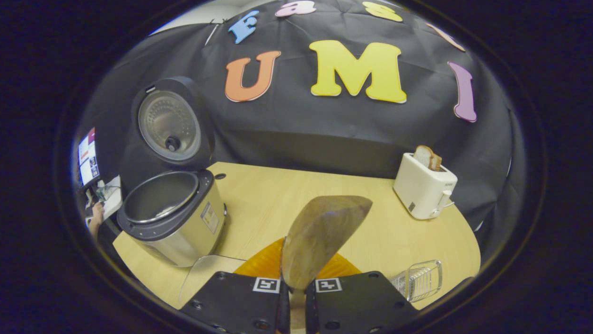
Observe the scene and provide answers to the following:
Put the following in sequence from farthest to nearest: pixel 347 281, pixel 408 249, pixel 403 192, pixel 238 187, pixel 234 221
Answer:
pixel 238 187 > pixel 403 192 > pixel 234 221 > pixel 408 249 > pixel 347 281

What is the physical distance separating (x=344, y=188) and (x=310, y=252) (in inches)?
19.64

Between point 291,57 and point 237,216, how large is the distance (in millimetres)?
732

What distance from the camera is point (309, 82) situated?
1.746 feet

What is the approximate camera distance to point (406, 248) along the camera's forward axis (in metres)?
0.24

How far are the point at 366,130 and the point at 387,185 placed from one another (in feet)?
0.85

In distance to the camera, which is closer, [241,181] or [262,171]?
[241,181]

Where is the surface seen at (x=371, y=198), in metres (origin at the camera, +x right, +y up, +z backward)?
(0.255, -0.120, -0.465)

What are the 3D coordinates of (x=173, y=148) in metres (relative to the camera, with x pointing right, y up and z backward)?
(-0.299, 0.053, -0.282)

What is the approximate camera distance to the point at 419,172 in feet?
1.14

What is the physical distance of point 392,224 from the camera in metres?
0.34

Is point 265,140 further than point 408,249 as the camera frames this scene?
Yes

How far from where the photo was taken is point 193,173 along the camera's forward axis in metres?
0.30

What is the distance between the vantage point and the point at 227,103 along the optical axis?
0.68m

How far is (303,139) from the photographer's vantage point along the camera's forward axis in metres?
0.63

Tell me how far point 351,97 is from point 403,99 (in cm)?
20.5

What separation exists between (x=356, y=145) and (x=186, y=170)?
57.6cm

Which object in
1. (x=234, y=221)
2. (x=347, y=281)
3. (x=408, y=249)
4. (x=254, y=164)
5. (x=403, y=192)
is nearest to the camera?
(x=347, y=281)

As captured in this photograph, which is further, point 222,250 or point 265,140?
point 265,140

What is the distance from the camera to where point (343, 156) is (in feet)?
1.97

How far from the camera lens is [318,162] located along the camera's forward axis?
0.66 m

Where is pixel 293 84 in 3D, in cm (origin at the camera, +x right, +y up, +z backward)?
(-1.2, 39.4, -55.8)

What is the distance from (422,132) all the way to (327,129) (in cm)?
38.5
